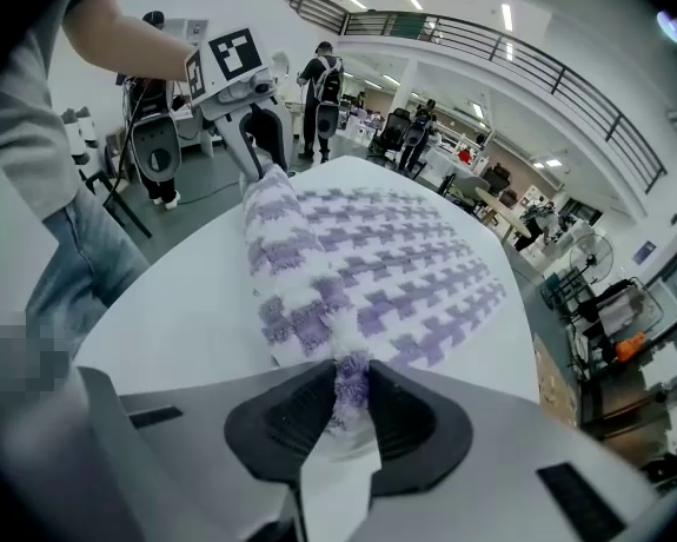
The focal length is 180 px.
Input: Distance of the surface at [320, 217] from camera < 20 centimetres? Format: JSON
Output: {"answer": false}
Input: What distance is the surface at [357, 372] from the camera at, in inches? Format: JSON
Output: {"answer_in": 4.2}
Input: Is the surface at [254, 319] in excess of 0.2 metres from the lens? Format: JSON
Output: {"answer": false}
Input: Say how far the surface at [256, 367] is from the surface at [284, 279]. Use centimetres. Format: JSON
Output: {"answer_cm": 8.4}
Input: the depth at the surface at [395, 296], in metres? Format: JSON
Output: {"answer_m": 0.233}
